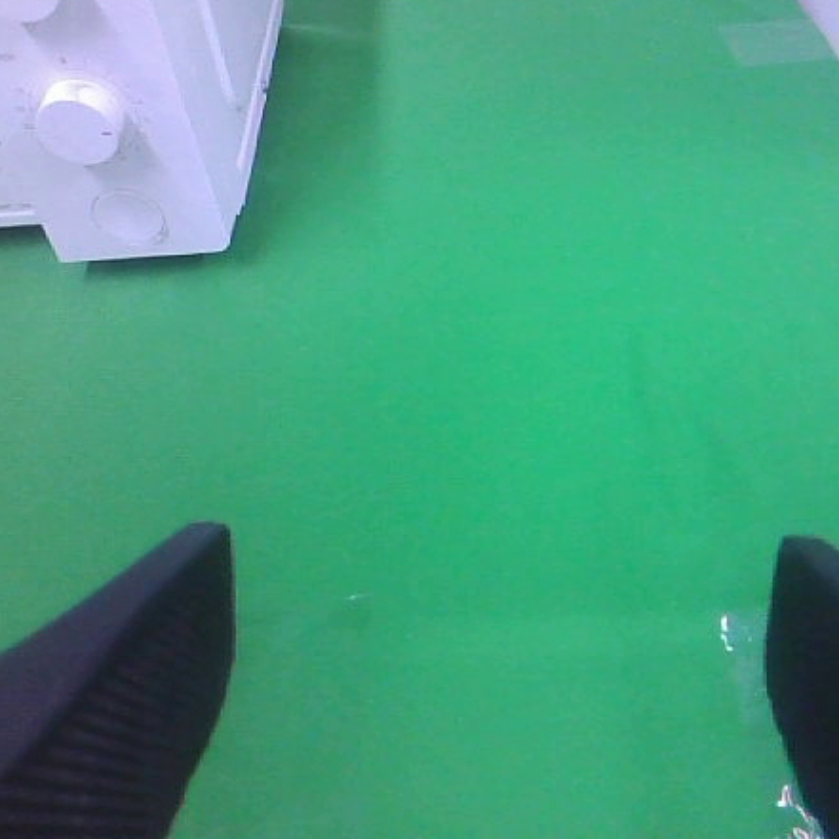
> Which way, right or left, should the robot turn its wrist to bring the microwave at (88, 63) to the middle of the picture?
Left
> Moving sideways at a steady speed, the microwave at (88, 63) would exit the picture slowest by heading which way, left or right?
Right
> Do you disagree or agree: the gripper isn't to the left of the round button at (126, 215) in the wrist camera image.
Agree
